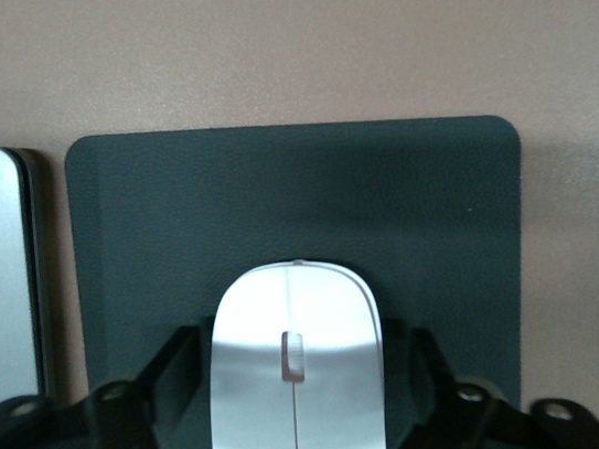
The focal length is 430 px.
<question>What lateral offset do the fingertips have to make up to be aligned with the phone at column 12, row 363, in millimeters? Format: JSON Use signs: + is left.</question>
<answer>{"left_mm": 101}</answer>
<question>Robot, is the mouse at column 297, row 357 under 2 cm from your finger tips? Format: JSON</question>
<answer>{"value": false}</answer>
